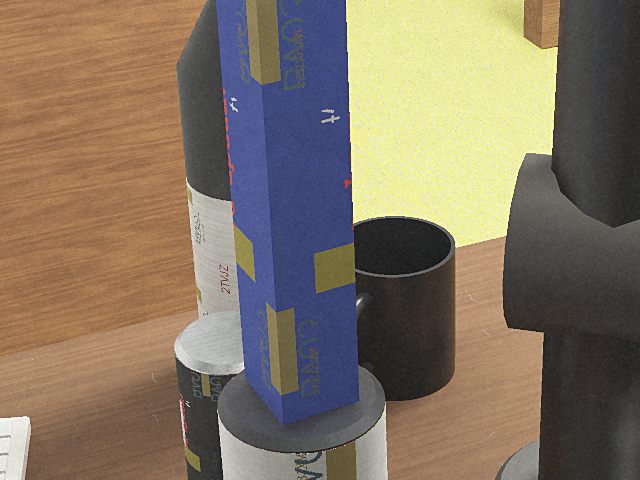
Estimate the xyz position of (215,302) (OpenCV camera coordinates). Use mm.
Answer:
(-70, 42, 1025)

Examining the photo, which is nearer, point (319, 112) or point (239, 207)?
point (319, 112)

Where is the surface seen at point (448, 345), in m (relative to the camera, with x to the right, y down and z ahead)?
(0.088, 0.072, 1.047)

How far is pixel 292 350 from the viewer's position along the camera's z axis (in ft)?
2.081

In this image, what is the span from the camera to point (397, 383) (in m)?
1.038

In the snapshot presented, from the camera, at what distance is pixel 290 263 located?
2.016 feet

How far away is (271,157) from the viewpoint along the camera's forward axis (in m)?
0.589

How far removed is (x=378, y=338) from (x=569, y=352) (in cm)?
22.2

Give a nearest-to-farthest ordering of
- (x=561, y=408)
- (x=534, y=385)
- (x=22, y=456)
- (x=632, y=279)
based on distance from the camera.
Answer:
1. (x=632, y=279)
2. (x=561, y=408)
3. (x=22, y=456)
4. (x=534, y=385)

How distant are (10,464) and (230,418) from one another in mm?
363

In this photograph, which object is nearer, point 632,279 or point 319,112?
point 319,112

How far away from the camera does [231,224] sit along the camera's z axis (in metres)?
0.986

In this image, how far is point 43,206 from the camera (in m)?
2.331

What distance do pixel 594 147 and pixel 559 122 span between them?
0.028 meters

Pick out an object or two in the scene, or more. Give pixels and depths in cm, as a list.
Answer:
- mug (405,304): 100.8 cm

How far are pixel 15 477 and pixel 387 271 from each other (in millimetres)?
299

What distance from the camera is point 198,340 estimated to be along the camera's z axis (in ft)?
2.944

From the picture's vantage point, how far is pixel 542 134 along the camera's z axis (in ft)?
10.829
